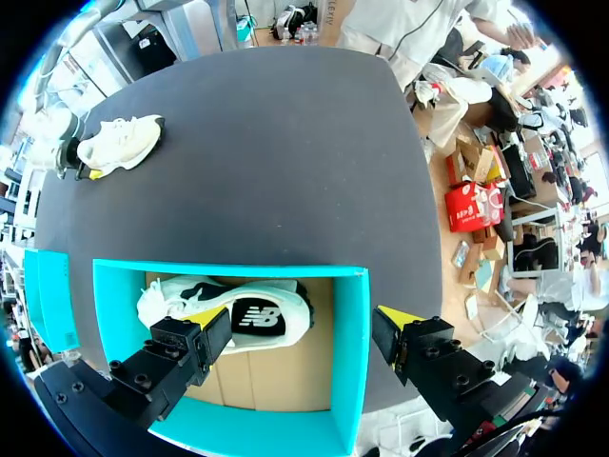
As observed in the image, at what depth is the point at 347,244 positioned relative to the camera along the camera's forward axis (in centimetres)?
33.7

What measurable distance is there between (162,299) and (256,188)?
0.24 meters

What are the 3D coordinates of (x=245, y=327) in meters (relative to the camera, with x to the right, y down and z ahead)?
(-0.082, 0.135, 0.256)

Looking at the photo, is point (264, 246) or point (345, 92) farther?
point (345, 92)

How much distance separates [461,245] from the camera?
1143 millimetres

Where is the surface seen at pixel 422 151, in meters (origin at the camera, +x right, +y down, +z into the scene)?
(0.280, -0.189, 0.382)

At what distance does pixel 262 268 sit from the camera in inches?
7.31

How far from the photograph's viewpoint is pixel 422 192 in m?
0.36

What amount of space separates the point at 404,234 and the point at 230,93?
0.50 metres

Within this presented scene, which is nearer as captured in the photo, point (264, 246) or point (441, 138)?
point (264, 246)

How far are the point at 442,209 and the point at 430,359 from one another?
1489mm

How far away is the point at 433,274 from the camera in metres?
0.34

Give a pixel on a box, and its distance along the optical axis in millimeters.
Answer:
(352,362), 205 millimeters

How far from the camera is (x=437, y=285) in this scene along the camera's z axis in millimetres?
337

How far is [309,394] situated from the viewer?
0.29m

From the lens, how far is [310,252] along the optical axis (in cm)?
33.1

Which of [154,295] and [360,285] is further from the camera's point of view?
[154,295]

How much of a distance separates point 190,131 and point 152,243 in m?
0.25
